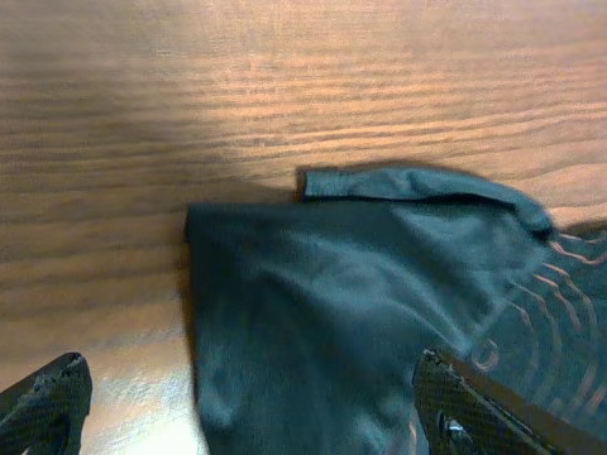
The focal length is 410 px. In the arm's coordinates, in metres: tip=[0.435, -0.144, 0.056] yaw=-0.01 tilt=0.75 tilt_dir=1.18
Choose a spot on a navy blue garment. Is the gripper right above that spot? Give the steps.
Navy blue garment: at (415, 259)
Where the gripper would land: (194, 354)
Error right in the image ~ 0.102 m
Error up in the image ~ 0.042 m
Image right, in the arm's axes = (cos(yaw), sin(yaw)) = (cos(-0.01), sin(-0.01)) = (1.000, -0.010)
Image up, in the arm's axes = (-sin(yaw), cos(yaw)) = (0.010, 1.000)
Move = error right * image right + error up * image up = 0.102 * (1.000, -0.010) + 0.042 * (0.010, 1.000) = (0.102, 0.041) m
Goal = tip + move = (0.435, -0.144) + (0.102, 0.041) = (0.537, -0.103) m
Length of the move = sqrt(0.102**2 + 0.041**2) = 0.110 m
Lined up (within 0.02 m)? 0.110 >= 0.02, so no
